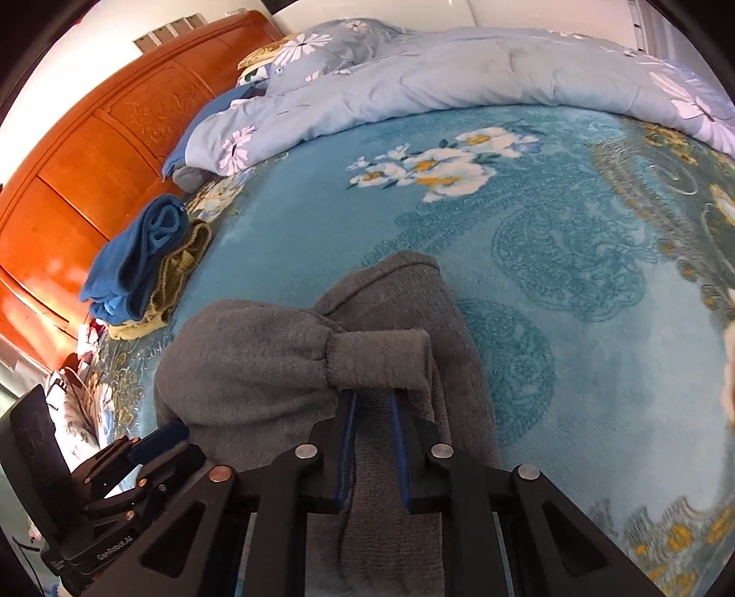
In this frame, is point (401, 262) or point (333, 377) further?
point (401, 262)

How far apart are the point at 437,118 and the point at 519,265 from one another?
0.295 meters

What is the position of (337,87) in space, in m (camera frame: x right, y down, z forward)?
(-0.071, -0.476, 0.419)

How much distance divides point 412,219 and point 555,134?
0.217m

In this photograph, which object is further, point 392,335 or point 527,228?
point 527,228

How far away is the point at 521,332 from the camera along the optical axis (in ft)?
0.490

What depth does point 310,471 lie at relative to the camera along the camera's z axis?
7.0 cm

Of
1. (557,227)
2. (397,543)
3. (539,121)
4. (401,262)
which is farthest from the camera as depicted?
(539,121)

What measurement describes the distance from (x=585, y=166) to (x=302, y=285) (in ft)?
0.990

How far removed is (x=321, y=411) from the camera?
0.409ft

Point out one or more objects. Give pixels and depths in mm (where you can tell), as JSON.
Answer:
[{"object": "pale blue flowered quilt", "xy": [460, 78]}, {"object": "wooden headboard", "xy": [92, 161]}, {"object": "sleeve cuff", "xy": [381, 353], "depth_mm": 113}]

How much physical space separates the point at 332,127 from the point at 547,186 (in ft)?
1.230

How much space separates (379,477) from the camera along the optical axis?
0.333 ft

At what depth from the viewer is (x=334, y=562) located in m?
0.083

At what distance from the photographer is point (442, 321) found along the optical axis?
13.4 centimetres

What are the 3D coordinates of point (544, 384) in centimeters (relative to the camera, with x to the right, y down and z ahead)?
(9.3, 3.3, 13.0)

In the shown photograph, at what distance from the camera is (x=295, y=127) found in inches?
16.72

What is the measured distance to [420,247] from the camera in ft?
0.703
